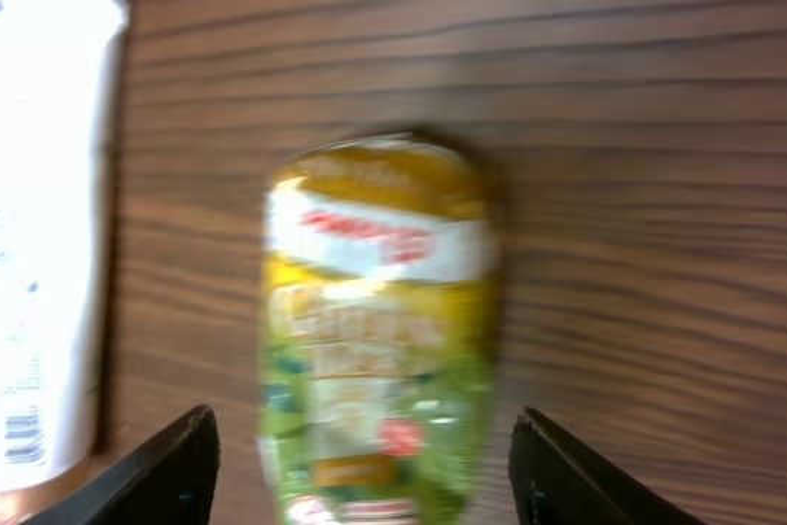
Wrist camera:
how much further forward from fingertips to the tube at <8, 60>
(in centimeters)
9.3 cm
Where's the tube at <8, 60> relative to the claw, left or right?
left
